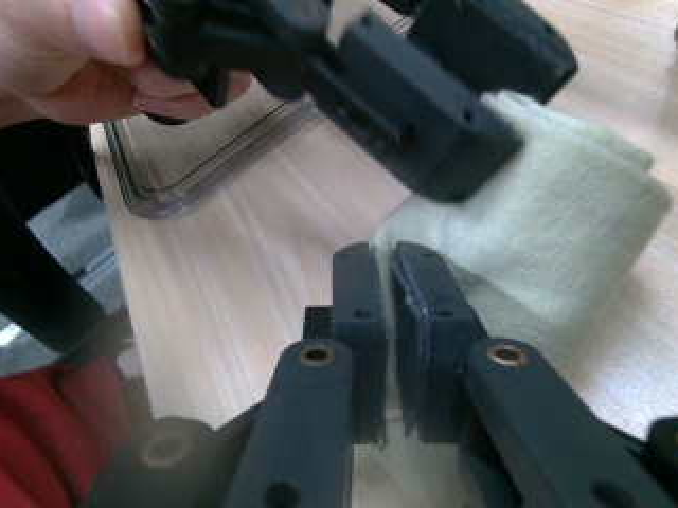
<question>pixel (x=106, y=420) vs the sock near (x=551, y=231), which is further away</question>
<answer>pixel (x=106, y=420)</answer>
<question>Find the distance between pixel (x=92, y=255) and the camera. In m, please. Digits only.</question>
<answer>1.34</answer>
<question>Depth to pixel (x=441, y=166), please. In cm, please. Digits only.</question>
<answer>8</answer>
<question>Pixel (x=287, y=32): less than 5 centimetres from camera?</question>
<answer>Nope</answer>
